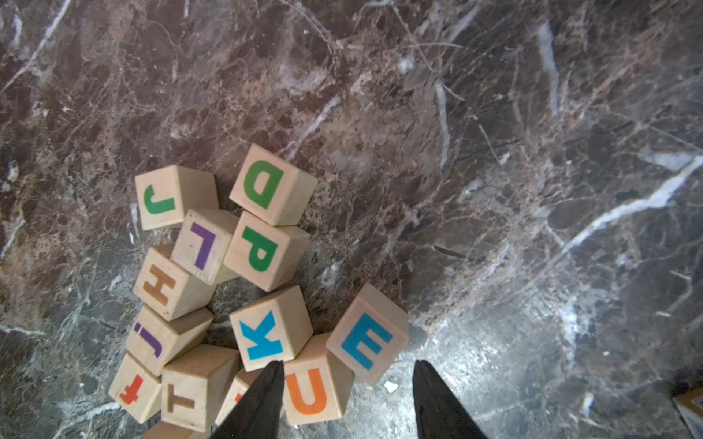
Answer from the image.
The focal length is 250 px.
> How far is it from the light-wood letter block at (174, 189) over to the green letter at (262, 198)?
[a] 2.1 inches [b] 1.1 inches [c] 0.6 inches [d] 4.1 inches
[a] 2.1 inches
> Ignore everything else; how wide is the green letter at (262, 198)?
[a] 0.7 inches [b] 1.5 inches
[a] 0.7 inches
